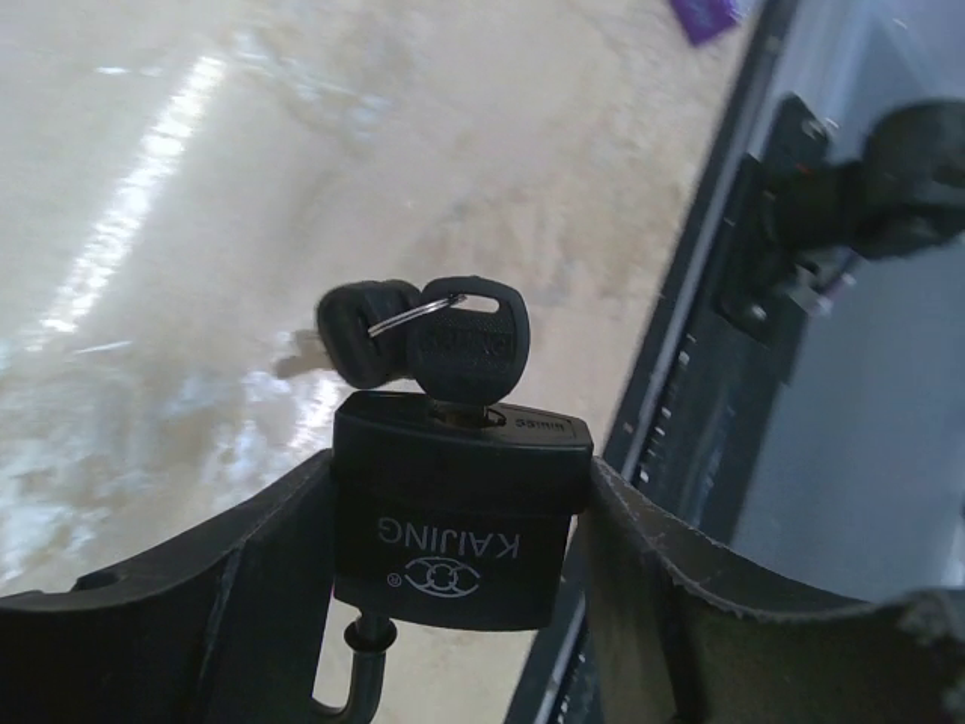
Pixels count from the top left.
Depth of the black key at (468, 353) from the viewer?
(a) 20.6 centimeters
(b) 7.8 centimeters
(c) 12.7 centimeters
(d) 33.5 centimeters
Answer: c
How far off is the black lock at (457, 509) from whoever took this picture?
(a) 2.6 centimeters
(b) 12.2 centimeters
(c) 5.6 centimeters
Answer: b
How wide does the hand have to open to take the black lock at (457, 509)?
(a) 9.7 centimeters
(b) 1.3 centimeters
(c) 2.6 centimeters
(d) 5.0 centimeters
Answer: d
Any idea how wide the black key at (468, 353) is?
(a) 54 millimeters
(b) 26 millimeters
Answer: b
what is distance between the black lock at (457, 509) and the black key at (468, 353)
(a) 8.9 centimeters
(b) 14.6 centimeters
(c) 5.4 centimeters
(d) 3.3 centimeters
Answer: d
